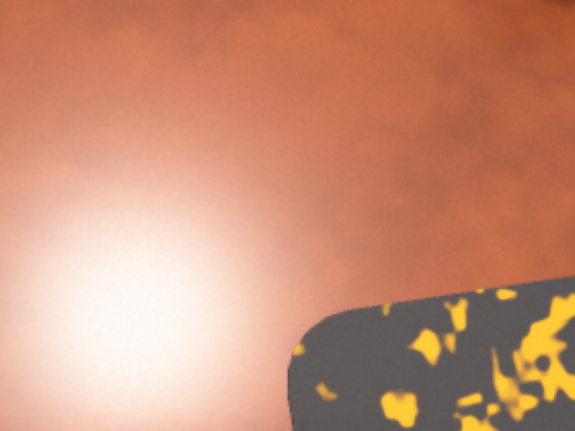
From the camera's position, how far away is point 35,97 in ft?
0.66

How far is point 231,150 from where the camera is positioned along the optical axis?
0.20 metres

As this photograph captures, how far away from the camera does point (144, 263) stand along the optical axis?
0.20 meters

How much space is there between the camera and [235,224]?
20.0 centimetres

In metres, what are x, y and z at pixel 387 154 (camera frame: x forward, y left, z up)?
(0.209, -0.023, 0.014)

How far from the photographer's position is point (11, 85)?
202mm

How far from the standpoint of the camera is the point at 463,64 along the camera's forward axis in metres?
0.22

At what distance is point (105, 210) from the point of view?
198 mm

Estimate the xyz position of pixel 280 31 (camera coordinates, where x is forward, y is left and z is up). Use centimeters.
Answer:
(21.3, 0.2, 4.3)

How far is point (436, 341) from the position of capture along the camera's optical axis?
0.646 feet

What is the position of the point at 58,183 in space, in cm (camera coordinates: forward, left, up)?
(19.8, 5.1, 0.7)

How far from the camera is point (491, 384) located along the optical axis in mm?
196
